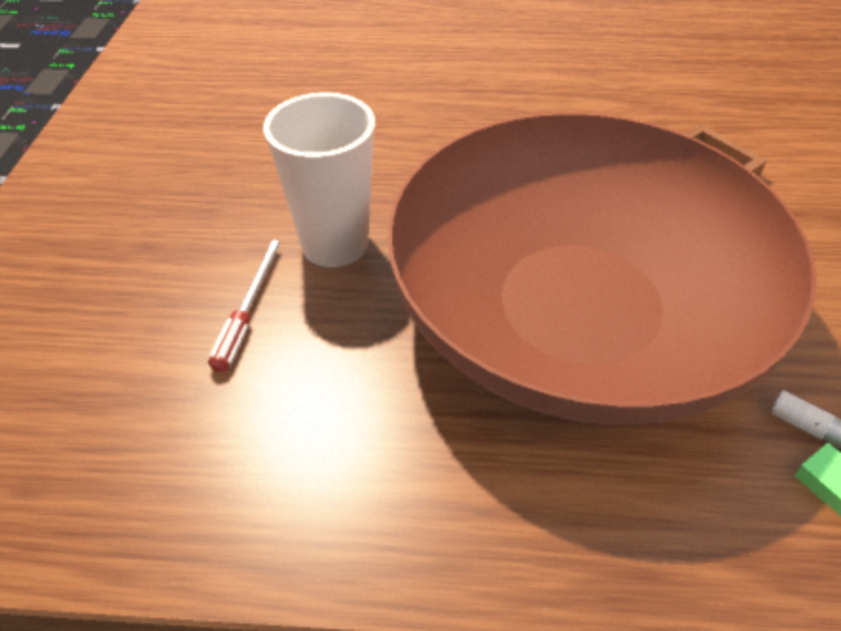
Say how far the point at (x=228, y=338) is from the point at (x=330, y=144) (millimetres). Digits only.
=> 140
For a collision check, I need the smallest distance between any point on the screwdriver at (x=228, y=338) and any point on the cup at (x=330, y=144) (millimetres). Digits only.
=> 13
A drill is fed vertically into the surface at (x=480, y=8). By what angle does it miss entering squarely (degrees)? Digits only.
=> 0
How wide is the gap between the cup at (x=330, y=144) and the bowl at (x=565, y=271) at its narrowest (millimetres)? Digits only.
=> 22
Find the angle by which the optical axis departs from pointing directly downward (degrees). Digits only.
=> 41
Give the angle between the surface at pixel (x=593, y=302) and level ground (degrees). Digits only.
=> 0
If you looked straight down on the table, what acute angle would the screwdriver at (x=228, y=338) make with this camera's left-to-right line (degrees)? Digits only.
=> 79
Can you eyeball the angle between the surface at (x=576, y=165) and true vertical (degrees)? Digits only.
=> 47
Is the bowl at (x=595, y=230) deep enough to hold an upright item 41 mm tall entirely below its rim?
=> Yes.
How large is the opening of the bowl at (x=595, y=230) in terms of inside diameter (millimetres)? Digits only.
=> 235
